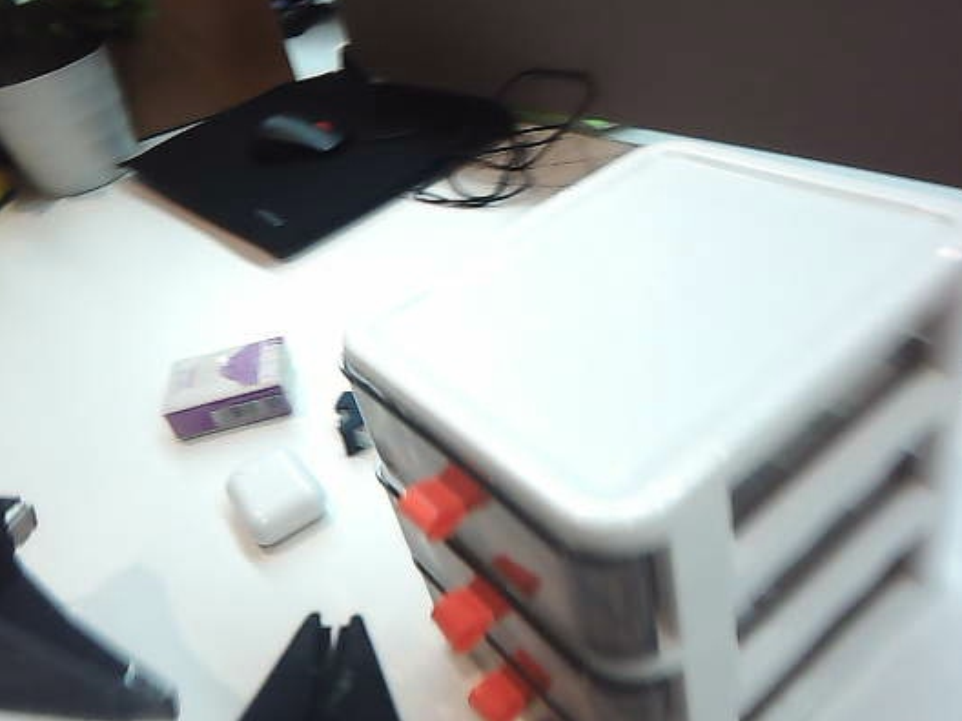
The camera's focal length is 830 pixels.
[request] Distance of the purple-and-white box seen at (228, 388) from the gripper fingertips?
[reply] About 0.421 m
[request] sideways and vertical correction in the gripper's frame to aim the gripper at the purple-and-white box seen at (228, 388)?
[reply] Left: 0.112 m, down: 0.214 m
